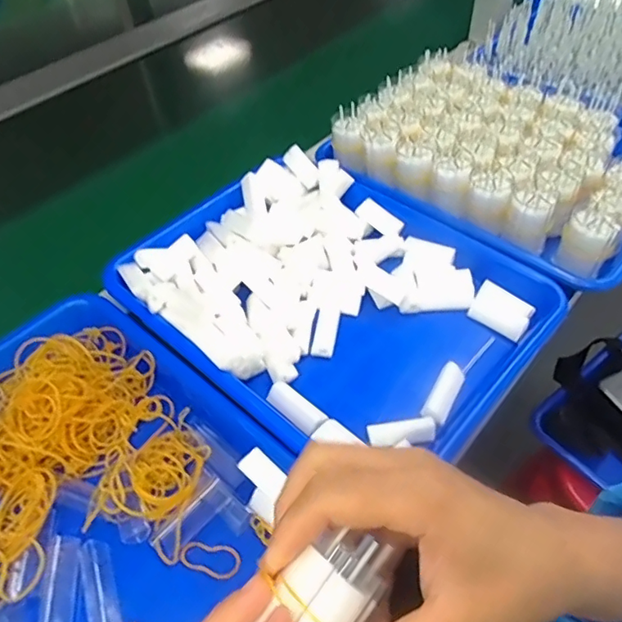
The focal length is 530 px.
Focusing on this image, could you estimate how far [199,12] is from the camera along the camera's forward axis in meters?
1.360

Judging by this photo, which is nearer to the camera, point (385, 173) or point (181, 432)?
point (181, 432)

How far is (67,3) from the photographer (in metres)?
1.240

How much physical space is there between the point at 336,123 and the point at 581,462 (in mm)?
478

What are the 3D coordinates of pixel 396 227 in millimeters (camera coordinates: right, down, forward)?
(81, -79, 506)

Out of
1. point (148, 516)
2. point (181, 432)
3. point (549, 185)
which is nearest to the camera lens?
point (148, 516)

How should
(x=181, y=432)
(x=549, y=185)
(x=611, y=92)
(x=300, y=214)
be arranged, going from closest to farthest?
(x=181, y=432), (x=549, y=185), (x=300, y=214), (x=611, y=92)

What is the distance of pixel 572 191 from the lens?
1.537ft

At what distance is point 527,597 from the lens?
208 mm

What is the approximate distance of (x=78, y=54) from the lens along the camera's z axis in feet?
4.265

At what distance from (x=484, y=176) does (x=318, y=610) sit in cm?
39.5

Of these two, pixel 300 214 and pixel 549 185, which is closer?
pixel 549 185

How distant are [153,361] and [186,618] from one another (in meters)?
0.185

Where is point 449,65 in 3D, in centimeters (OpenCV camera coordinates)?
(16.3, -28.9, 62.7)

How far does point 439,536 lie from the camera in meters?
0.209

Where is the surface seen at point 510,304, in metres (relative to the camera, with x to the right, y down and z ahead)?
(0.164, -0.006, 0.439)

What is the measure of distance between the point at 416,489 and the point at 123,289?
0.329m

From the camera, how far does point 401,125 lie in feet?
1.786

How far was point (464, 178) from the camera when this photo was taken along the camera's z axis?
48.3cm

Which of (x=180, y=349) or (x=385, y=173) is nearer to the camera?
(x=180, y=349)

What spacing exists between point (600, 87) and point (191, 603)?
0.694 metres

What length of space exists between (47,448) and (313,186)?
33.7 centimetres

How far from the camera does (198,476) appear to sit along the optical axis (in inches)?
14.17
